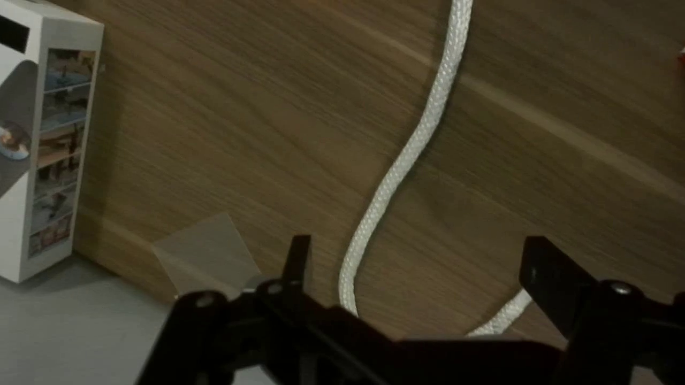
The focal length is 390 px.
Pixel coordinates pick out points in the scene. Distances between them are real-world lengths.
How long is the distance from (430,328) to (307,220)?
0.488 feet

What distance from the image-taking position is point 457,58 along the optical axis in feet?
0.90

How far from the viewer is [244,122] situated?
1.073ft

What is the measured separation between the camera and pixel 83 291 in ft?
1.28

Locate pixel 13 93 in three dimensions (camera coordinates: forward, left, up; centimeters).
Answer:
(29.2, 24.6, 7.5)

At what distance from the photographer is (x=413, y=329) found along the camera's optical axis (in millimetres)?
360

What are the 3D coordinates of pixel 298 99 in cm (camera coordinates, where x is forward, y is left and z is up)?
(31.3, 3.7, 7.6)

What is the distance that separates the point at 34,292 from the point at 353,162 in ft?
1.05

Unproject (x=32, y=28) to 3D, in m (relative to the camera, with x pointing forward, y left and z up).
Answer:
(0.274, 0.217, 0.116)

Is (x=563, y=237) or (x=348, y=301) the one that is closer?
(x=563, y=237)

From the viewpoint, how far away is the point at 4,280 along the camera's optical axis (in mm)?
361

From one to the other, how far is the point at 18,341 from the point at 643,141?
51.0cm

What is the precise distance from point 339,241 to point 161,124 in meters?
0.19

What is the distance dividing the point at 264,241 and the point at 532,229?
229mm

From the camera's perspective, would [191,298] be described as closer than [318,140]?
Yes

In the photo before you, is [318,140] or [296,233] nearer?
[318,140]

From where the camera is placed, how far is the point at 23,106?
0.29 meters

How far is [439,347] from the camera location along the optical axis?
9.4 centimetres

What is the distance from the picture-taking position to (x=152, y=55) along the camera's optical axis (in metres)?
0.33

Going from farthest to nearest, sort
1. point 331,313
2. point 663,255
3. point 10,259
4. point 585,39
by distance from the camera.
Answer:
1. point 10,259
2. point 663,255
3. point 585,39
4. point 331,313

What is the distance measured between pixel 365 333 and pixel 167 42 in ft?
1.03

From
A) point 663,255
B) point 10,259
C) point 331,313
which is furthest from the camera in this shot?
point 10,259

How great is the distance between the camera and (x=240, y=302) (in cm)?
11.6
